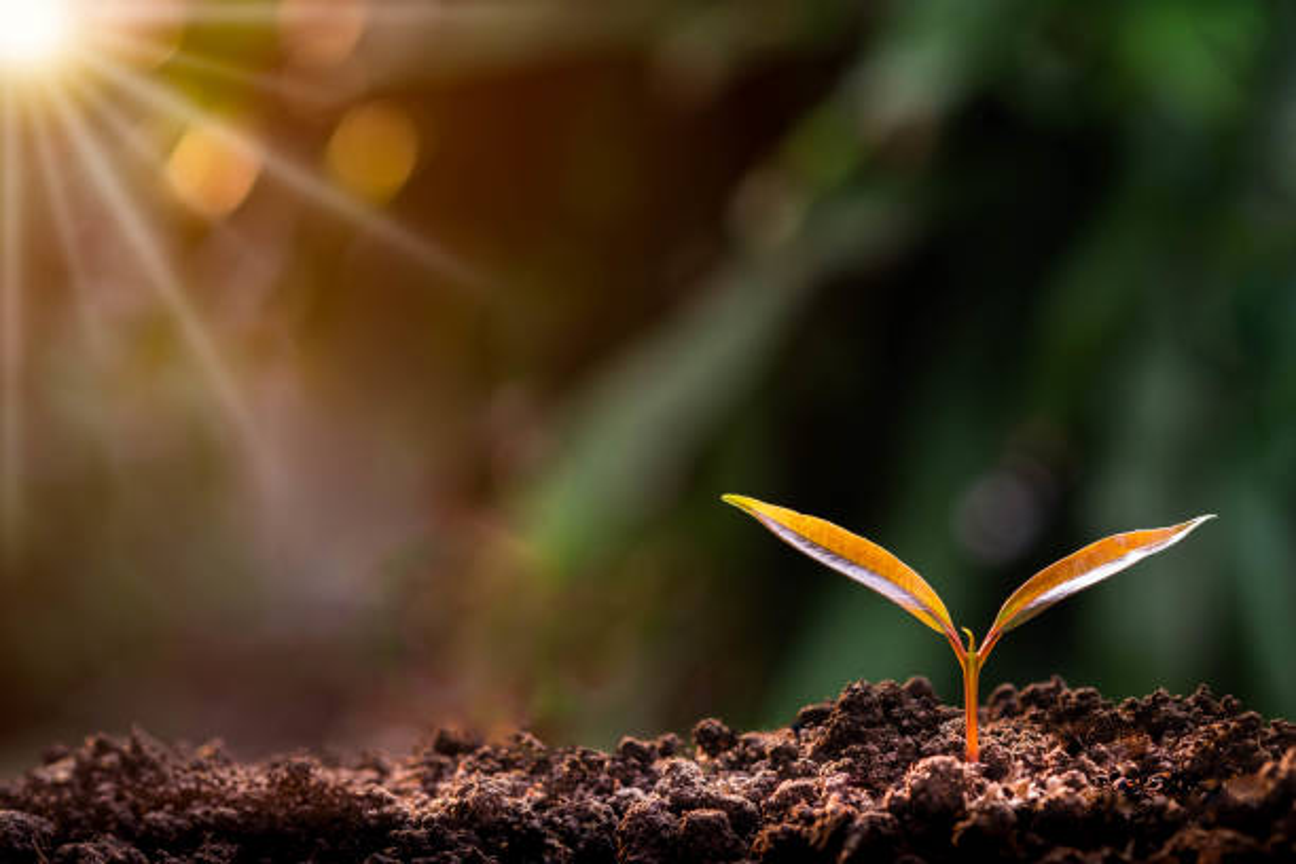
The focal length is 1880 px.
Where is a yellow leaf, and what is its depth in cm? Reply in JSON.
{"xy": [854, 560], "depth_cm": 31.4}
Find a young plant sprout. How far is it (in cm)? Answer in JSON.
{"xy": [932, 606], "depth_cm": 31.6}
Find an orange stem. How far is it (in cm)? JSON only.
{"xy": [970, 691], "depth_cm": 31.8}
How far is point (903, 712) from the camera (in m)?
0.365
